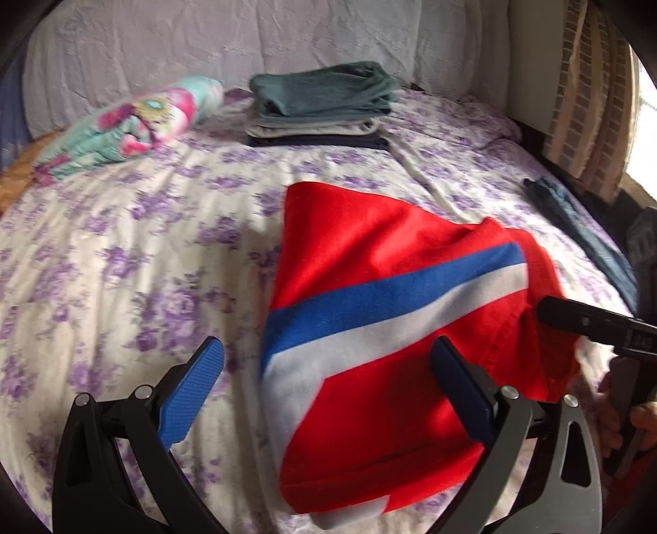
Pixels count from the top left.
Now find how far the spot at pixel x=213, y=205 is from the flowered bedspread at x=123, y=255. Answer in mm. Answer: About 105 mm apart.
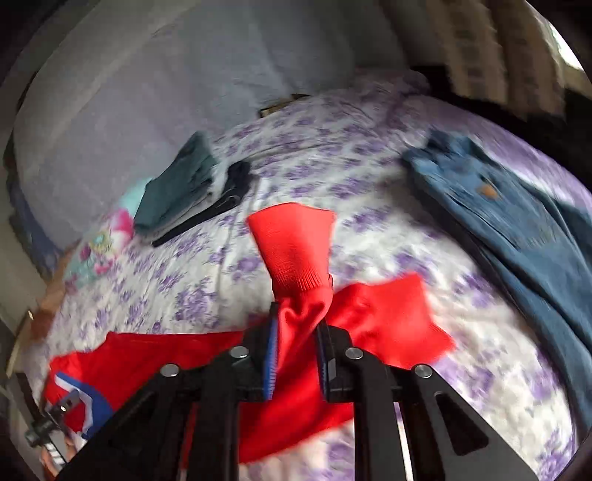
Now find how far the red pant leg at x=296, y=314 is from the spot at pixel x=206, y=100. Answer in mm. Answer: About 753 mm apart.
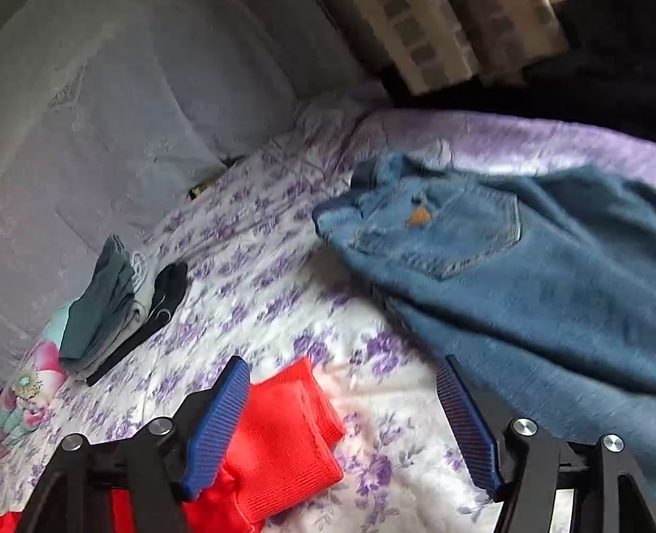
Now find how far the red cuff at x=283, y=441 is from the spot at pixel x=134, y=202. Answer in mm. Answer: About 797 mm apart.
